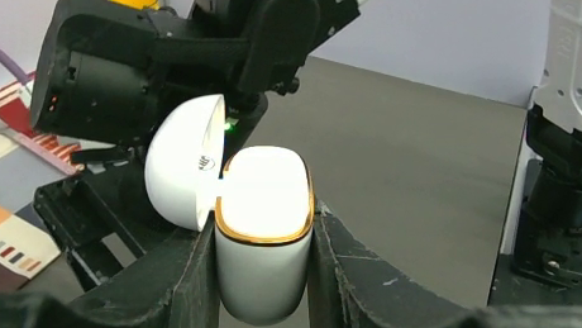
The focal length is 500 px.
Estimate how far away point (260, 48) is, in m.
0.229
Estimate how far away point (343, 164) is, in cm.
61.5
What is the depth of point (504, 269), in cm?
48.1
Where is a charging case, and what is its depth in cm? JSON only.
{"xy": [261, 201], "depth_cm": 11.1}
